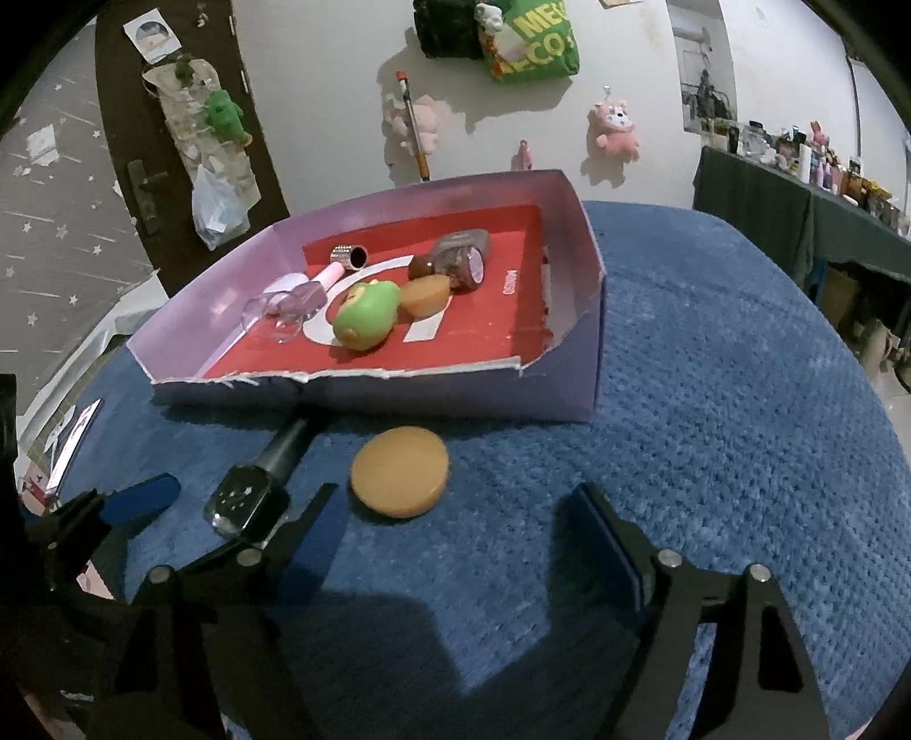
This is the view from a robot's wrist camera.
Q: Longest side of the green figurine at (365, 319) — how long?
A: 2 in.
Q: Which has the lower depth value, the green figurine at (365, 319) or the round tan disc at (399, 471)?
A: The round tan disc.
